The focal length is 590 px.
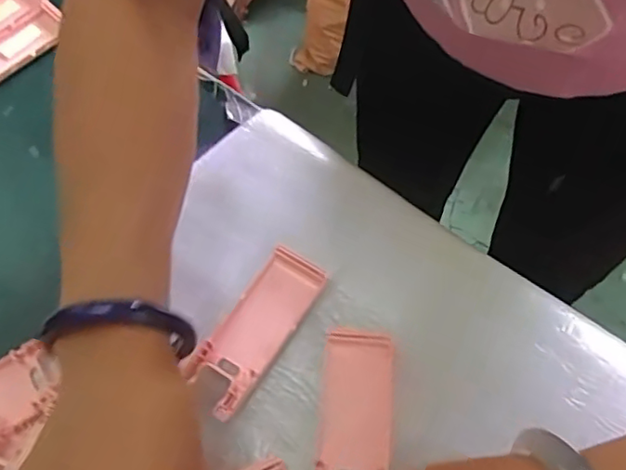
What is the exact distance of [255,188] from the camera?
410 millimetres

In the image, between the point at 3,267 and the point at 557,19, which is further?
the point at 3,267

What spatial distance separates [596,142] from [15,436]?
539 mm

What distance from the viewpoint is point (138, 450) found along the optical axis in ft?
0.826

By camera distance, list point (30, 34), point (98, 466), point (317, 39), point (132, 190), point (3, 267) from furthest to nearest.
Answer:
point (317, 39) → point (30, 34) → point (3, 267) → point (132, 190) → point (98, 466)

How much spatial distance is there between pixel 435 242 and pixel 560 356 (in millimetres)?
102

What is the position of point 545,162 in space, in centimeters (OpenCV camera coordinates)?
(24.0, -7.5, 61.4)

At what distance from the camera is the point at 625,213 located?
581mm

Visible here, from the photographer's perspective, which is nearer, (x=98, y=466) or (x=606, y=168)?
(x=98, y=466)

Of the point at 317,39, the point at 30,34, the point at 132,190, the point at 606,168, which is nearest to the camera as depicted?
the point at 132,190

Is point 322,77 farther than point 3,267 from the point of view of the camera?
Yes

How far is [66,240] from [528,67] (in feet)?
1.012

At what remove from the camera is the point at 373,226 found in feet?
1.310

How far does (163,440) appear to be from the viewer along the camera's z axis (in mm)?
257

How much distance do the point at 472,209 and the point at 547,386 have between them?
3.168ft

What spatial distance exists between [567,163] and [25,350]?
1.672 ft

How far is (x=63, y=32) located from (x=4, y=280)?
7.33 inches

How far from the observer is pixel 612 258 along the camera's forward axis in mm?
650

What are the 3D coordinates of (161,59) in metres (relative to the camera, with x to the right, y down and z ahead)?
(-0.079, -0.092, 0.311)

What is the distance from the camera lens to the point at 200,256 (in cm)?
38.4

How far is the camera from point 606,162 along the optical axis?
570 mm

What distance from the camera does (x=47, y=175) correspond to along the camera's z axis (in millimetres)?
432

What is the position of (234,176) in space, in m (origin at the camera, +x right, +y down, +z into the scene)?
(-0.054, -0.040, 0.410)
